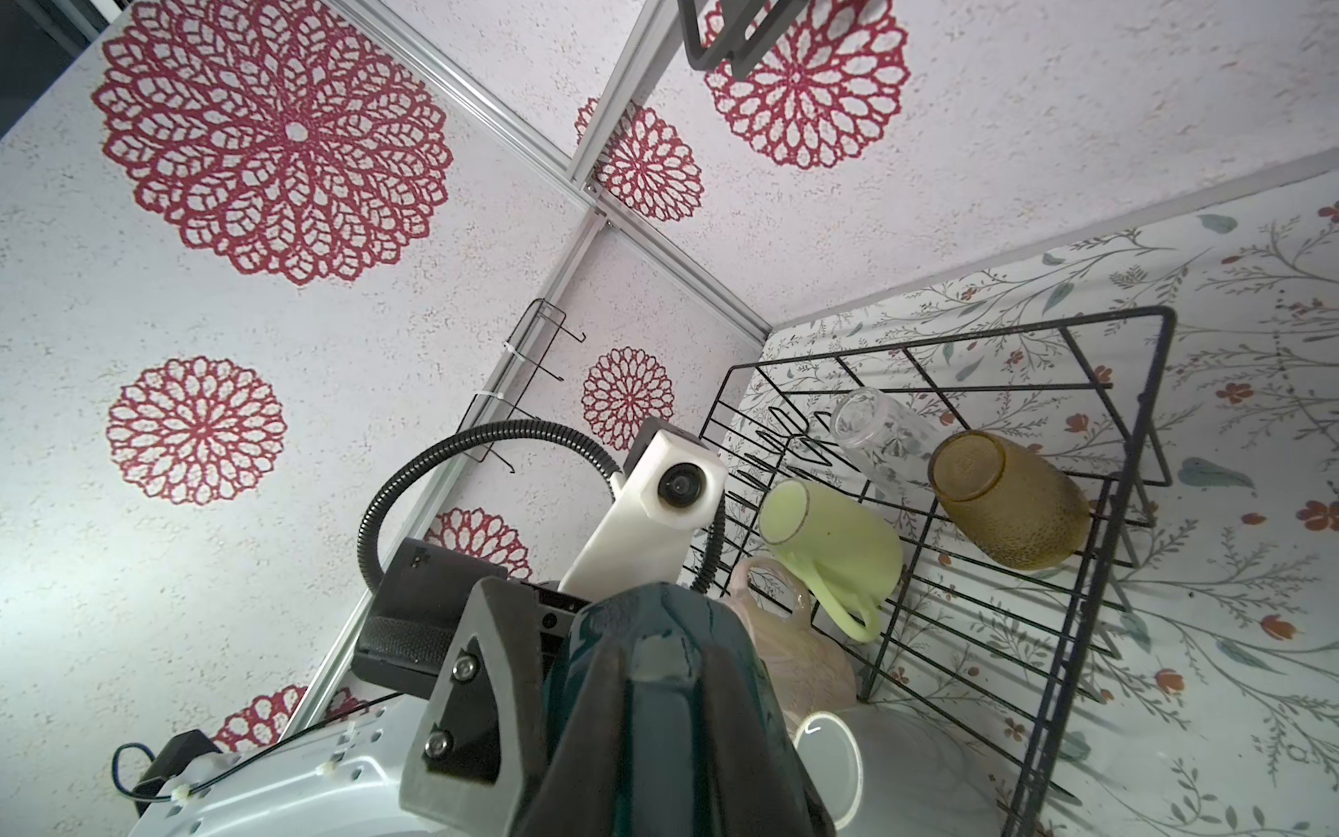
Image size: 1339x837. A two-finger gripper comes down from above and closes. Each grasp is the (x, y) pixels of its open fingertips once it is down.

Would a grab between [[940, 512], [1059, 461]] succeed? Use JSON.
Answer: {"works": true}

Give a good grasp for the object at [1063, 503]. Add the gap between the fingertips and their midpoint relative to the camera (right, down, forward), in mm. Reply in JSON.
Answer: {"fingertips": [[939, 515], [1059, 458]], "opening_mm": 79, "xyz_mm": [221, 51, 312]}

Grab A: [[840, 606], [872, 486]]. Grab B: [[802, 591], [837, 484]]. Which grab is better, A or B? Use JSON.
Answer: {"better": "B", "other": "misses"}

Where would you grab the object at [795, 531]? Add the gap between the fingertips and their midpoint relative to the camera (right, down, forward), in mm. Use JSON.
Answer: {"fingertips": [[782, 573], [847, 487]], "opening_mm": 88, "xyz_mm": [125, 97, 392]}

